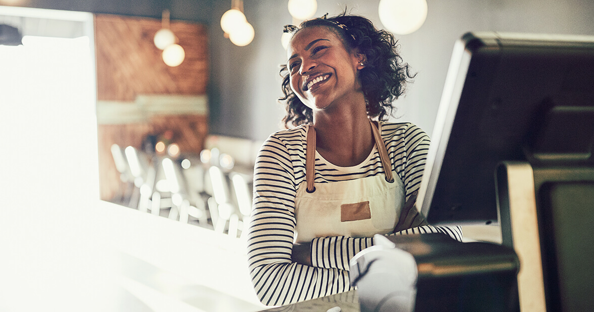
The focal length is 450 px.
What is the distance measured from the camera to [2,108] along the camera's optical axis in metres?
8.25

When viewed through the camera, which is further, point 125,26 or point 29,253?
point 125,26

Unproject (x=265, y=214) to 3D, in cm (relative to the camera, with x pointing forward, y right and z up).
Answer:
(111, -8, -15)

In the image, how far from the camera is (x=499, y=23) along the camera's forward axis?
3743 mm

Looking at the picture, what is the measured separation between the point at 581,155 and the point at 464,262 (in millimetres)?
268

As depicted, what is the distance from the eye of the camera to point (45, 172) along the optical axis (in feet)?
29.1

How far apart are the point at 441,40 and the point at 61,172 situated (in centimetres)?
774

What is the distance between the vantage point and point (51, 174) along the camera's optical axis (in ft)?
29.1

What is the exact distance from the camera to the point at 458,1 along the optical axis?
4041mm

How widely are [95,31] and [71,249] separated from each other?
371cm

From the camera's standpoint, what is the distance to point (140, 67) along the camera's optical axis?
24.4 ft

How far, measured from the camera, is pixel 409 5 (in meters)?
2.94

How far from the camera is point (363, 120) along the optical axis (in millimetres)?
1309

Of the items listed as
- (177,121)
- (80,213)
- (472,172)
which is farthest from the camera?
(177,121)

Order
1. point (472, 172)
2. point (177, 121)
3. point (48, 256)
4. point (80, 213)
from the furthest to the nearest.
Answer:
point (177, 121)
point (80, 213)
point (48, 256)
point (472, 172)

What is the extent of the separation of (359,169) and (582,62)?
0.68 metres

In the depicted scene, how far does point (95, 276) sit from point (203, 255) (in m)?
0.99

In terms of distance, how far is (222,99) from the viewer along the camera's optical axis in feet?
25.4

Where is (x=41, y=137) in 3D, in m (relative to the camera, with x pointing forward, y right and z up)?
(8.80, -5.03, 0.37)

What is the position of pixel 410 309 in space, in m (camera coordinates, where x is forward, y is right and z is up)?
(0.63, 0.16, -0.22)

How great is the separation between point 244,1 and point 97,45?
2426mm

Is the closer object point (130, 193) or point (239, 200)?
point (239, 200)
